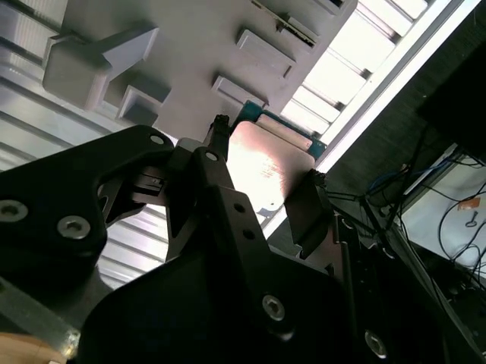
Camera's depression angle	56°
